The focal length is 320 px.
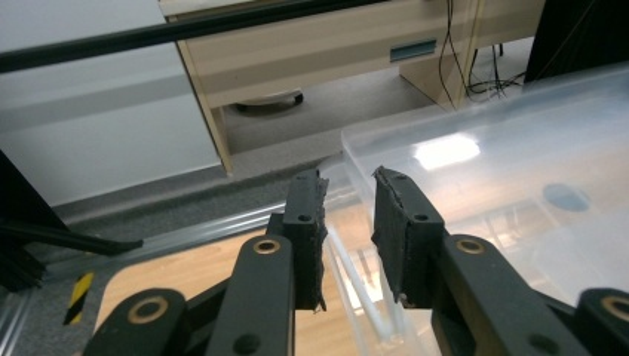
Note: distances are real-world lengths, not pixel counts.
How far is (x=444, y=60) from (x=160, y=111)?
129.3 cm

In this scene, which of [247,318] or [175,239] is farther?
[175,239]

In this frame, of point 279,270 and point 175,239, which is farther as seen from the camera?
point 175,239

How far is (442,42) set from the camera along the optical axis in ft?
4.693

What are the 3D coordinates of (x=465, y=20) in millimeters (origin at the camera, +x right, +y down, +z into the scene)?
(654, -686, 1394)

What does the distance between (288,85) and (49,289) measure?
1120mm

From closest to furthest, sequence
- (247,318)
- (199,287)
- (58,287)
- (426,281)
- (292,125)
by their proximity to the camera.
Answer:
(247,318)
(426,281)
(199,287)
(58,287)
(292,125)

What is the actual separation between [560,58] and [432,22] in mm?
496

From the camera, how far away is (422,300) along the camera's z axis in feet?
0.266

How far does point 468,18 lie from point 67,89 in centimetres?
157.6

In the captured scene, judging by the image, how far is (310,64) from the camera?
4.280 feet

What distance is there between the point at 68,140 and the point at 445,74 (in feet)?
5.378

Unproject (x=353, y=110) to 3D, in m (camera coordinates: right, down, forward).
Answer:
(0.214, -0.369, 1.785)

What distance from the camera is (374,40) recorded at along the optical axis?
132.6 centimetres

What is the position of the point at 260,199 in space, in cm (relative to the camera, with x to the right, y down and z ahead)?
(-22.5, 9.2, 132.6)

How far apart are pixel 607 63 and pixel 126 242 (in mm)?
1822

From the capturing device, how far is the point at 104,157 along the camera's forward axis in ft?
4.029

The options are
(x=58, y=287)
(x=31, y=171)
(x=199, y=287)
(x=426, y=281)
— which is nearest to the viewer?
(x=426, y=281)

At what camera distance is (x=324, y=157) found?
1484 millimetres

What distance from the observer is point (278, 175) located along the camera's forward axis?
4.681 feet

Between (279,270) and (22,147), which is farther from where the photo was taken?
(22,147)

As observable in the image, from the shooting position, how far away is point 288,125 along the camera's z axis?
1729mm

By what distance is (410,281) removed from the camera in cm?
8.0
